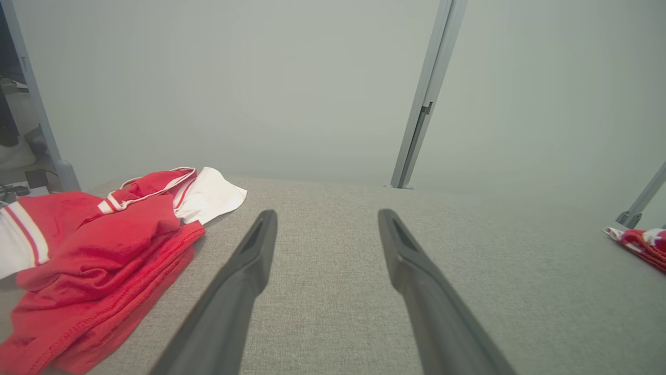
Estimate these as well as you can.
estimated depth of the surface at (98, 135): 66.4 centimeters
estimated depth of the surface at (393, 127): 73.7 centimeters
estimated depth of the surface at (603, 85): 71.8 centimeters
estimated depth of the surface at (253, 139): 71.6 centimeters
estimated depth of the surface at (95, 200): 28.4 centimeters
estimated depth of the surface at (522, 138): 79.1 centimeters
